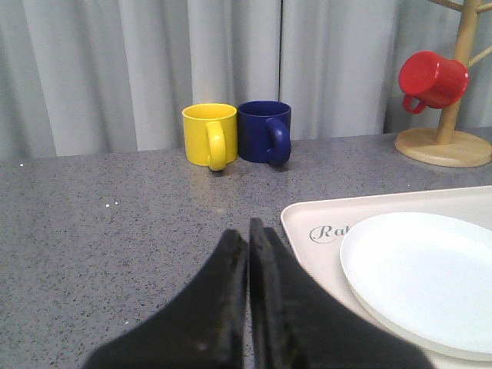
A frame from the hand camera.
[request] The yellow mug at (209, 123): how wide?
[reply] Roughly 8.4 centimetres.
[request] Estimate depth: the yellow mug at (209, 123).
[reply] It's about 56.6 centimetres away.
